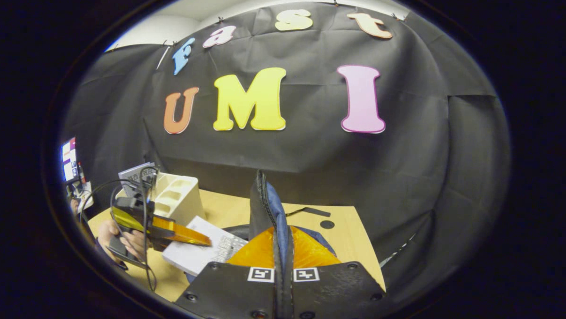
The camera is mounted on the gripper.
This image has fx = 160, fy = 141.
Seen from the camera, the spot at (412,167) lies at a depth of 45.4 cm.
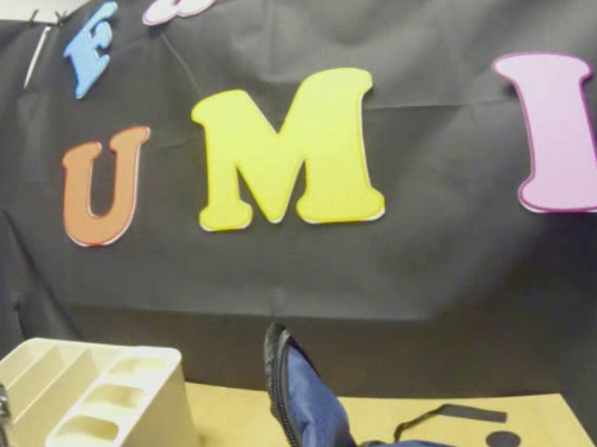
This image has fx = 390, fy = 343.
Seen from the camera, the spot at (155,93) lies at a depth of 84.5 cm.
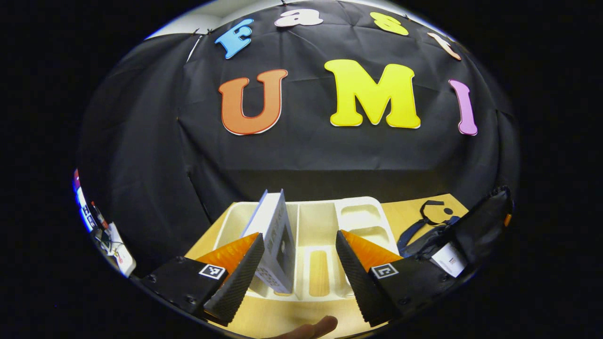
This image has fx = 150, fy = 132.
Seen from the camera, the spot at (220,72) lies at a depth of 44.5 cm.
